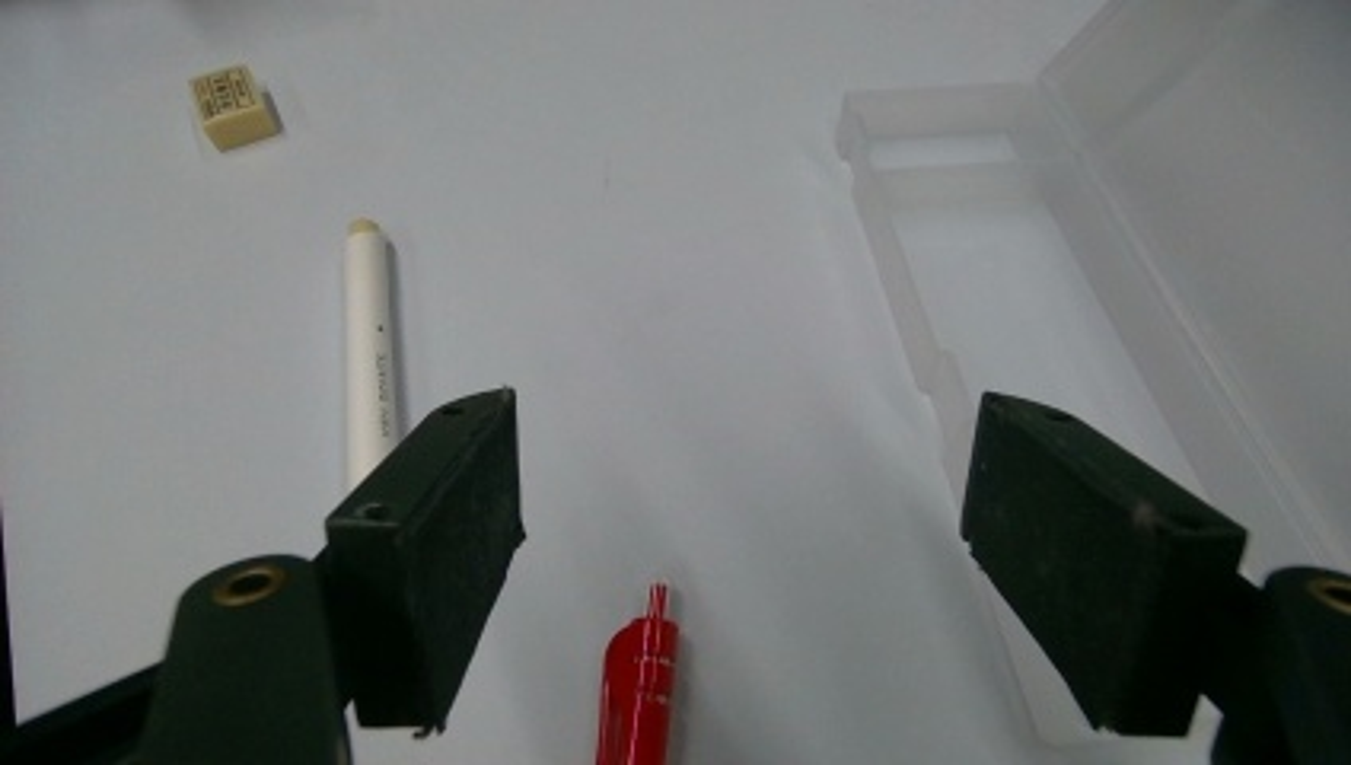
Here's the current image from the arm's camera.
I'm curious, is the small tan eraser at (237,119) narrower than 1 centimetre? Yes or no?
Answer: no
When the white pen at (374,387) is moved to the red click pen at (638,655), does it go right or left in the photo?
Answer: right
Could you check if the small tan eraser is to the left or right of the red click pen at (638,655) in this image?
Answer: left
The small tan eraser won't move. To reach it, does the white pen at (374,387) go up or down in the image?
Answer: up
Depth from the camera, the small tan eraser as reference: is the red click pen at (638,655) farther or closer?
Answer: closer
